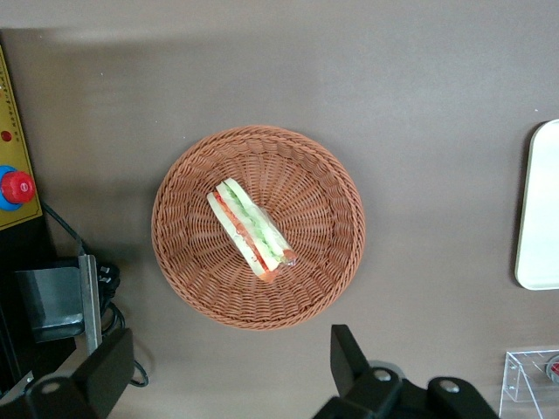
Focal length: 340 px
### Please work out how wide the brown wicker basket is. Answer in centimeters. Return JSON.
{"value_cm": 29.1}

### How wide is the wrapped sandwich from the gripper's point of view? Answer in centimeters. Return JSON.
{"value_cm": 5.1}

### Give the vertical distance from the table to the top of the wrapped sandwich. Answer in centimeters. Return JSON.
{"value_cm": 13.1}

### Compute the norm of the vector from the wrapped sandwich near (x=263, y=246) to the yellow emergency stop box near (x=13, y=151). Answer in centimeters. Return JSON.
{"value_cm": 35.0}

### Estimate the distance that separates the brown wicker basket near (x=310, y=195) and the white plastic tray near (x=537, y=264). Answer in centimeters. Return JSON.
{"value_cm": 38.1}

